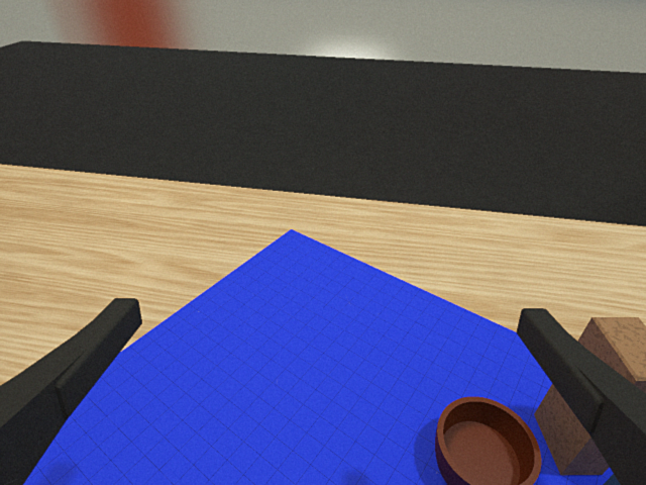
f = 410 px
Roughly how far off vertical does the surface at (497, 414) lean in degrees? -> around 4°
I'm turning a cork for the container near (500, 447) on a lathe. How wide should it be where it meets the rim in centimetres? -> around 3.6 cm
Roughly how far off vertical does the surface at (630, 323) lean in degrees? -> around 90°
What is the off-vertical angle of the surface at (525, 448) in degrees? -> around 5°
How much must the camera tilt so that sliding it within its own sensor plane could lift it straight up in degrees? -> around 37°
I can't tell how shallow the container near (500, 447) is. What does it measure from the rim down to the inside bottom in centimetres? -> around 1.4 cm
